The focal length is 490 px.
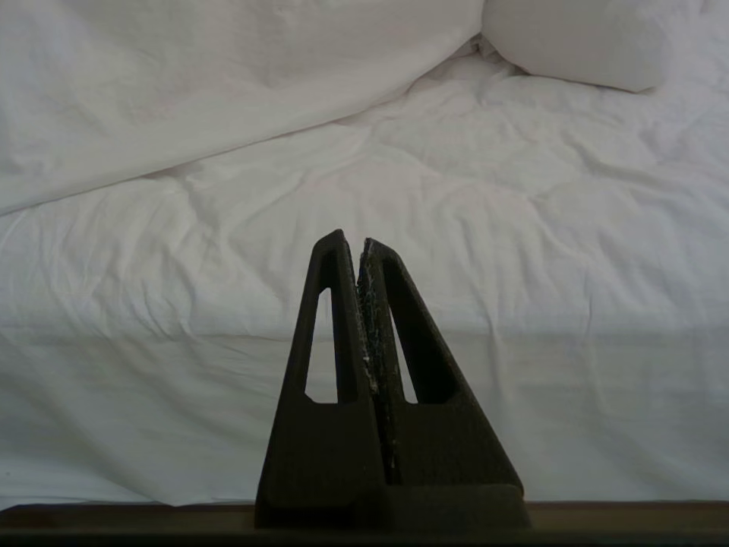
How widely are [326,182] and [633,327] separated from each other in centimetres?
26.9

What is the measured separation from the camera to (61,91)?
1.375 ft

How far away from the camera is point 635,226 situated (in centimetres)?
42.1

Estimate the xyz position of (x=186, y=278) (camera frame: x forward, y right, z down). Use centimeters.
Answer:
(36.9, -13.8, 0.4)

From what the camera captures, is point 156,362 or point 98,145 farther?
point 98,145

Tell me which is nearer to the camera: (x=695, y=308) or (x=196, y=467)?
(x=695, y=308)

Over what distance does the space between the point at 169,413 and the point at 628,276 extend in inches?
15.25

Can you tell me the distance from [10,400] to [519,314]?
1.408ft

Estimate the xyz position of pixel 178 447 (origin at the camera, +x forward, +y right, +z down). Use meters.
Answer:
(0.432, -0.169, 0.158)

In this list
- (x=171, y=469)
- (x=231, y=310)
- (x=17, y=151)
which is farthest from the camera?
(x=171, y=469)

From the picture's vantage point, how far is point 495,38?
2.183 feet

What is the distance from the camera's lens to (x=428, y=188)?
444 mm

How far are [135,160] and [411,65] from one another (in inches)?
12.57

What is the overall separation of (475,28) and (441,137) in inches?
7.42

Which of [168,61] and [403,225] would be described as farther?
[168,61]

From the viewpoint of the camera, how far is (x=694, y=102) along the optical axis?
61.3 centimetres

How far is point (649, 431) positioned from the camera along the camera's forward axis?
1.436ft

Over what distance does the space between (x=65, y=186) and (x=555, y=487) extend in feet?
1.710

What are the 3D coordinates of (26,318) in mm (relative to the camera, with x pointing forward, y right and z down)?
(355, -259, 35)

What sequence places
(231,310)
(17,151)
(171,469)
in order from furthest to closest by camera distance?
(171,469) > (17,151) > (231,310)

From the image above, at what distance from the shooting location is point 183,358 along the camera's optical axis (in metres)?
0.378

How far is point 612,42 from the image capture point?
1.950 ft

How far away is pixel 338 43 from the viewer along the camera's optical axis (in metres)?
0.526
